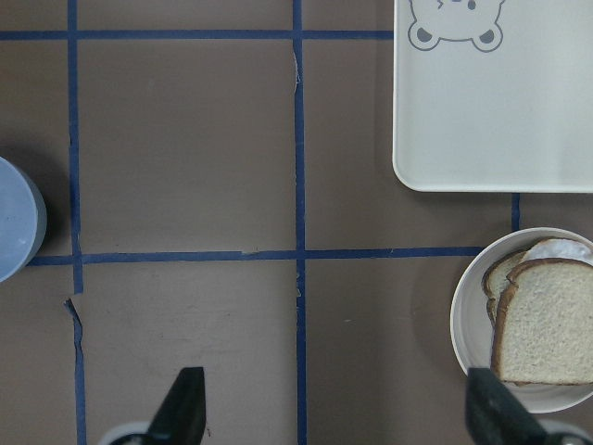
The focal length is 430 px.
pixel (x=355, y=415) distance from lens: 18.8 in
estimated 3D distance, pixel (x=353, y=50) to pixel (x=45, y=102): 13.2 in
depth reading for pixel (x=45, y=102): 18.0 in
